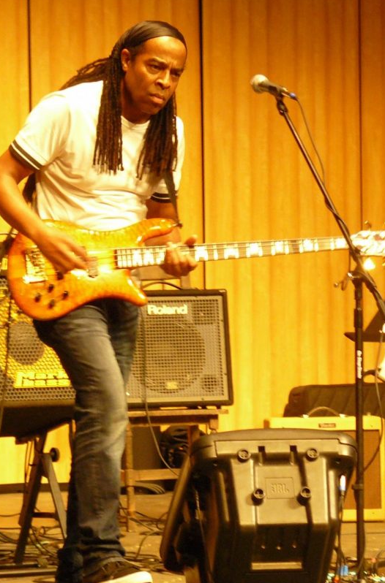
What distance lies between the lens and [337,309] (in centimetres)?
1183

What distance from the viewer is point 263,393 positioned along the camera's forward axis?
37.9 feet

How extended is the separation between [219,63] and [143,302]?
6538mm

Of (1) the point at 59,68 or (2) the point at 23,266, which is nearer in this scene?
(2) the point at 23,266

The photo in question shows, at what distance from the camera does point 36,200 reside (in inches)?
203

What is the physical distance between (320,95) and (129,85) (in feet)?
22.4

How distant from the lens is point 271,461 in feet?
13.8

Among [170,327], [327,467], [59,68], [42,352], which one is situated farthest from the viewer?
[59,68]

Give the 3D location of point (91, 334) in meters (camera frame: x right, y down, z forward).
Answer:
(-0.28, 0.12, 4.86)

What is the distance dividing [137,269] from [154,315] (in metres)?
2.95

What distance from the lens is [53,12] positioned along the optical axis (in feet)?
35.3

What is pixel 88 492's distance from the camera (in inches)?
187

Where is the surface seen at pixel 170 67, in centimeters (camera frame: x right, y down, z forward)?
(-7, -66, 511)

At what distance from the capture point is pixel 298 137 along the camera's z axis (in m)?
5.22

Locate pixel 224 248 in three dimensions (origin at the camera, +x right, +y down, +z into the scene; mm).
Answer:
(102, -139, 5525)

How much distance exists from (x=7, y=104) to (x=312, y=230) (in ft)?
7.78

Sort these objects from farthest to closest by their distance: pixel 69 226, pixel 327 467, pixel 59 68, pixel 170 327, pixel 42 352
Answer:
pixel 59 68 > pixel 170 327 > pixel 42 352 > pixel 69 226 > pixel 327 467

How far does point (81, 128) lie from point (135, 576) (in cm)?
132

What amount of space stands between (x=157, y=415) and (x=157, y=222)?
3057 mm

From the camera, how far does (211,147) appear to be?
1140 centimetres

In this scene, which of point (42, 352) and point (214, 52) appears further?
point (214, 52)

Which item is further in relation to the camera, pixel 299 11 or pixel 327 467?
pixel 299 11

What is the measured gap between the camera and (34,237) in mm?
4796
